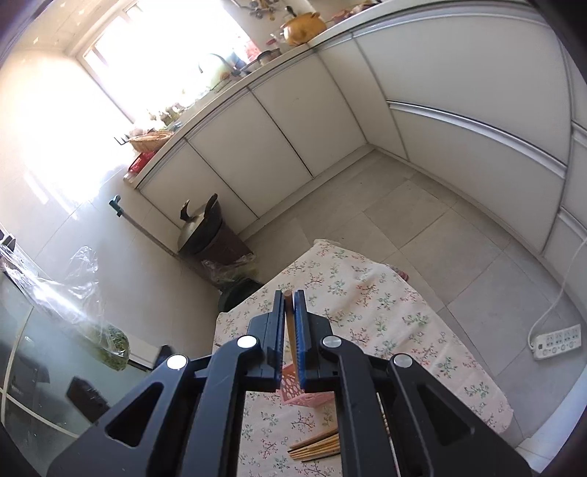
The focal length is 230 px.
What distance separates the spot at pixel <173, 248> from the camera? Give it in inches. 42.1
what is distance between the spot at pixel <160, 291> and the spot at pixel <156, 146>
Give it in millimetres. 735
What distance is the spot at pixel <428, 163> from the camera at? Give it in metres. 0.764
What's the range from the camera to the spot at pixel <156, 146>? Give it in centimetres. 95.5
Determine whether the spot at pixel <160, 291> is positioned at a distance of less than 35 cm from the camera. no
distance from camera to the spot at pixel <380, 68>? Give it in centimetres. 58.1
